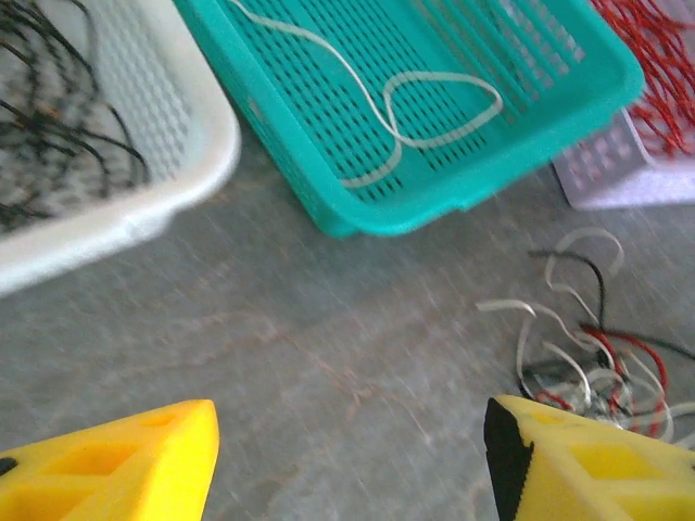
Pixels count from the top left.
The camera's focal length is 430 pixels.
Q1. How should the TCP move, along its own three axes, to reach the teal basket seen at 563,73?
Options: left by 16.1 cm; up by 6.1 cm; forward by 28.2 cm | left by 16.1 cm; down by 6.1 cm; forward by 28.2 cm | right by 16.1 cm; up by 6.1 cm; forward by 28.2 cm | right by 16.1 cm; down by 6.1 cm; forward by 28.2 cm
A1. right by 16.1 cm; up by 6.1 cm; forward by 28.2 cm

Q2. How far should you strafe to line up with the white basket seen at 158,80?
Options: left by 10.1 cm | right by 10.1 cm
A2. left by 10.1 cm

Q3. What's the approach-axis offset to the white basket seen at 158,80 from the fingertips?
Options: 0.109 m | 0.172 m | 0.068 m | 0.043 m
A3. 0.172 m

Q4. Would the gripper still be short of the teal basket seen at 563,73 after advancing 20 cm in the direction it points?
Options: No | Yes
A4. Yes

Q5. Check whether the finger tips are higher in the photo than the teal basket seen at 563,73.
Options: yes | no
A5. no

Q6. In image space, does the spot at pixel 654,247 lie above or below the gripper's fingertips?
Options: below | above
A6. above

